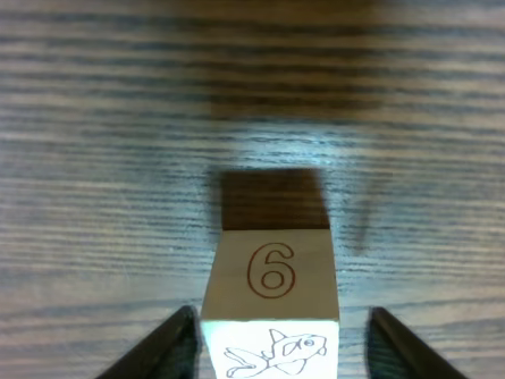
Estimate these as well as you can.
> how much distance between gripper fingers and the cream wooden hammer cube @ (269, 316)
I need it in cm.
1.7 centimetres
